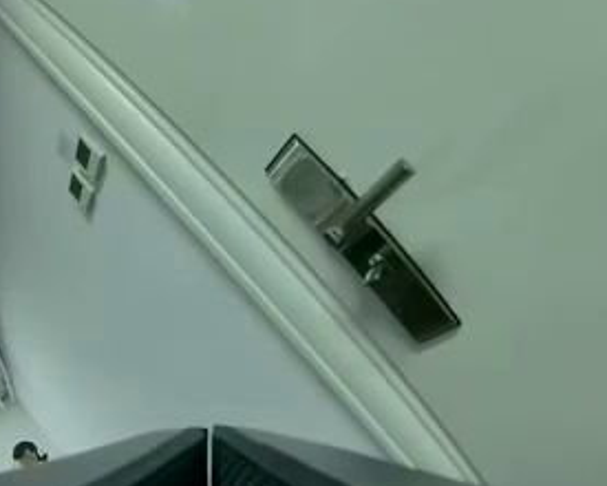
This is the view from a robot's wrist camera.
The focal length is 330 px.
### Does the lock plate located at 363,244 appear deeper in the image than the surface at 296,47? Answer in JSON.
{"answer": true}

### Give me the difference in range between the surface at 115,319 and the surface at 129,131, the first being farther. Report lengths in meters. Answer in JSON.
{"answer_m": 0.34}

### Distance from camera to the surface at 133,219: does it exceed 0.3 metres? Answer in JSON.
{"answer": true}

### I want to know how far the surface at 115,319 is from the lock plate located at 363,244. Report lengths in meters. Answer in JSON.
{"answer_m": 0.79}

